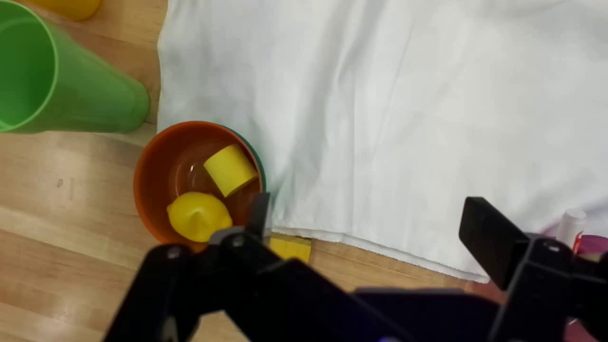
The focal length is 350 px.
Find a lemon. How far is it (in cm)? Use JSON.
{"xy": [197, 217], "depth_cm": 30.6}
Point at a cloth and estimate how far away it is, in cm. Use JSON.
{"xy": [403, 128], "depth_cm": 36.7}
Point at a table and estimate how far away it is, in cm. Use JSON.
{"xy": [71, 213], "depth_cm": 38.4}
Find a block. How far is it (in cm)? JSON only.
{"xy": [291, 247], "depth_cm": 32.2}
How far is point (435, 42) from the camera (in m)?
0.37
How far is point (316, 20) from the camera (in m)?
0.37
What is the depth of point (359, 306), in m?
0.08
